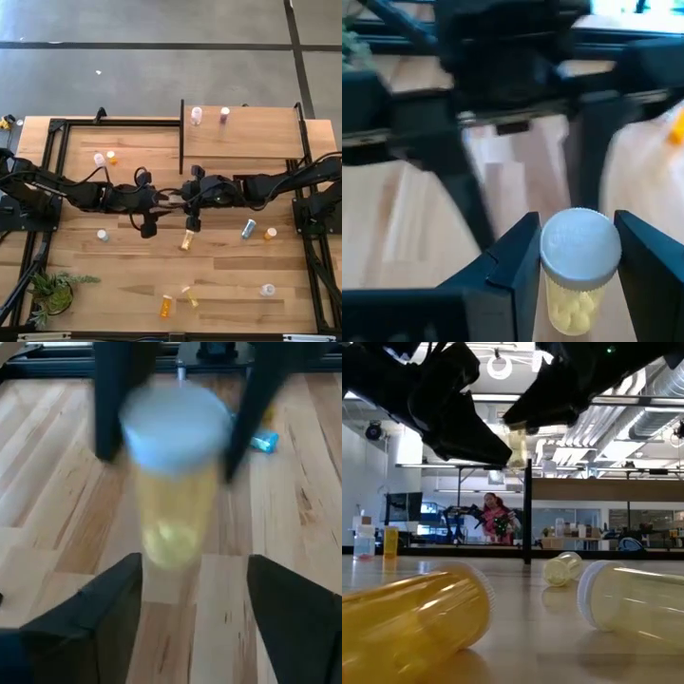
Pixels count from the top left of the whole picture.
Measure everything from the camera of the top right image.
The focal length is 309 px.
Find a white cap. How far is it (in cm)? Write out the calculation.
Location: (581, 249)
Opposite edges: (580, 208), (580, 290)
Size in the image = 290 - 208 = 82 px
Real size ≈ 2.6 cm
Depth = focal length * real size / size in the image = 309 * 2.6 / 82 = 9.8 cm
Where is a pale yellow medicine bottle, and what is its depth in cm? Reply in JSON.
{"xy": [575, 285], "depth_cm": 9.0}
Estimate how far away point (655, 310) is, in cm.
7.3
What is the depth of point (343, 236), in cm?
27.9
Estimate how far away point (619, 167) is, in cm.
36.8
